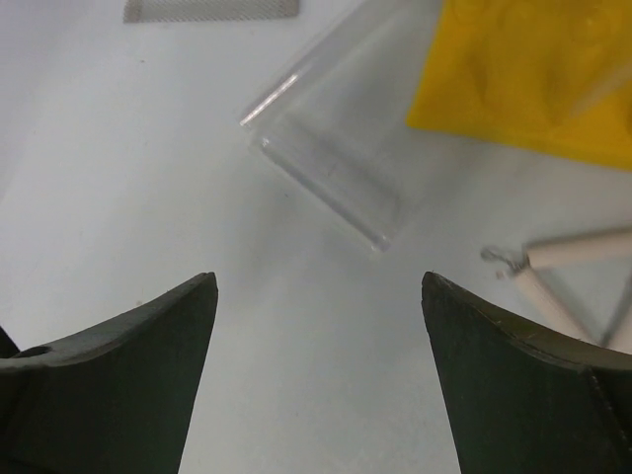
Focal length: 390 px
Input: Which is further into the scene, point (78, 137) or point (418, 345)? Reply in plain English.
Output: It would be point (78, 137).
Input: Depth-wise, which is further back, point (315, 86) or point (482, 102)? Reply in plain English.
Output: Point (315, 86) is deeper.
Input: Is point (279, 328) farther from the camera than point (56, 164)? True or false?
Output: False
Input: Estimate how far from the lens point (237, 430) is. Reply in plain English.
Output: Roughly 22.9 cm.
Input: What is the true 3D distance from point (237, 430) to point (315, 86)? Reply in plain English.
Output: Roughly 20.8 cm in a straight line.
